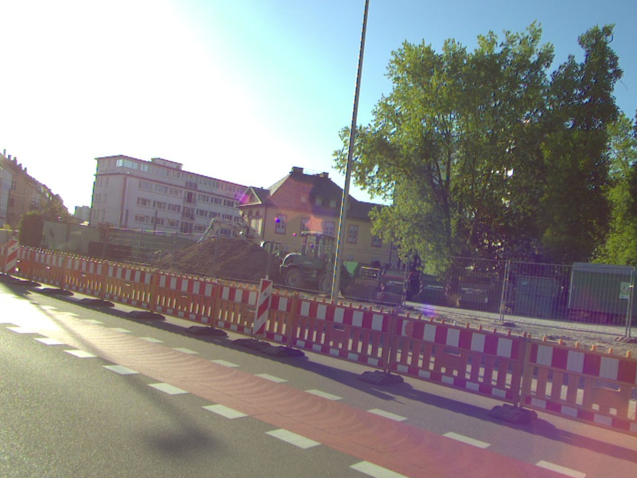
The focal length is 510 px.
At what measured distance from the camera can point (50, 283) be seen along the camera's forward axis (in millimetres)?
15511

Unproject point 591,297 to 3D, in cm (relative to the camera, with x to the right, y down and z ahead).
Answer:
(1439, 294, 2619)

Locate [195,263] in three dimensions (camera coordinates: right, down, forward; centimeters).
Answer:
(-627, 121, 2675)

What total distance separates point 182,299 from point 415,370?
10422mm

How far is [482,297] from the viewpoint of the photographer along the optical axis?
27940 millimetres

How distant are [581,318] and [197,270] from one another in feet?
64.9

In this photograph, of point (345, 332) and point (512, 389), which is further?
point (345, 332)

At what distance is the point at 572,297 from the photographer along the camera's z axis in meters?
26.8

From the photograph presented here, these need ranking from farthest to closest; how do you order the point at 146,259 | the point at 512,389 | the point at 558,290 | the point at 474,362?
the point at 146,259 → the point at 558,290 → the point at 474,362 → the point at 512,389

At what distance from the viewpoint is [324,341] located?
11273mm

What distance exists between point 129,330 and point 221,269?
15.1 metres

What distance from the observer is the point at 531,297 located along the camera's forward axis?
92.2 ft

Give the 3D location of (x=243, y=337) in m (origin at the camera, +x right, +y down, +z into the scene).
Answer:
(-1.55, 1.97, 10.65)

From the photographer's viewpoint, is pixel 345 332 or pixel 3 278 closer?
pixel 345 332

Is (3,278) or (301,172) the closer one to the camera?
(3,278)

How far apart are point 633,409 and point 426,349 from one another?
444 centimetres

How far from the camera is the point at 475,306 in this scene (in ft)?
92.8

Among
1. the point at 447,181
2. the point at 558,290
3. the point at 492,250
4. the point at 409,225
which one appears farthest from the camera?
the point at 492,250

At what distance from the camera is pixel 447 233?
42.7 metres

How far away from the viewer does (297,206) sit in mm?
73489

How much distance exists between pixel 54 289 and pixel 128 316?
5833mm

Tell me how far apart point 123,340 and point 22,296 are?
6.24 meters

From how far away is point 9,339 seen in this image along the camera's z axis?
7.72 m
